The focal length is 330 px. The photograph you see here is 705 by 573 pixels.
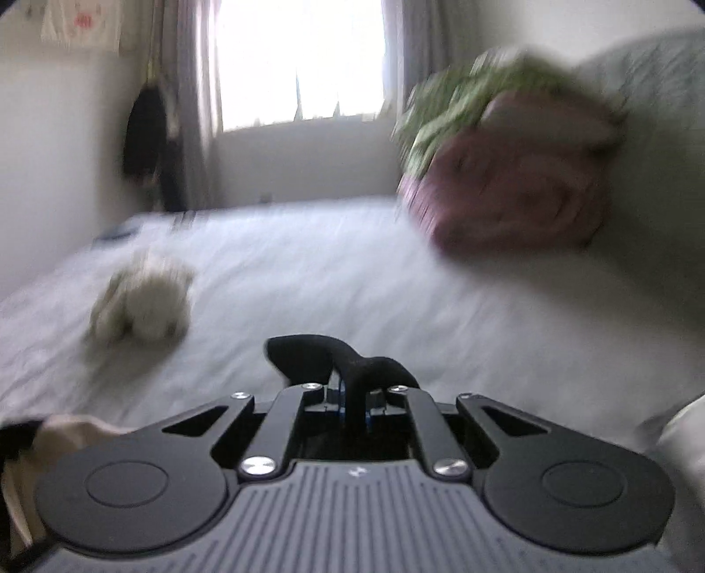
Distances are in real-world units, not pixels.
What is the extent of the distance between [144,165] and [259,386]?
238.0cm

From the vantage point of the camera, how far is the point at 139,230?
1342mm

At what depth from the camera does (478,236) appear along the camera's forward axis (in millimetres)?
756

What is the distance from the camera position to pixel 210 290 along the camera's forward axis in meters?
0.674

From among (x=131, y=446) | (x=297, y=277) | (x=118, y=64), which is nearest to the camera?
(x=131, y=446)

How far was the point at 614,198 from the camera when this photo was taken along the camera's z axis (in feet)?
2.118

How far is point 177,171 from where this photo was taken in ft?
7.183

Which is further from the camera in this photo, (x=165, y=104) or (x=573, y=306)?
(x=165, y=104)

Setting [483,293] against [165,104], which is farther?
[165,104]

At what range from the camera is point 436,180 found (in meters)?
0.775

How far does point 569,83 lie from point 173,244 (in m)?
1.359

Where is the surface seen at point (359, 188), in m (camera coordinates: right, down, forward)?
(0.037, -0.763, 2.311)

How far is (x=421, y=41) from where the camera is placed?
1.722 meters

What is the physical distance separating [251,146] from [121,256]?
158.0cm

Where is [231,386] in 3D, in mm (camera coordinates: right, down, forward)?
(-160, 121, 394)

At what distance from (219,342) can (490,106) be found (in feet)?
2.512

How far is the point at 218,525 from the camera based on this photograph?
39 mm
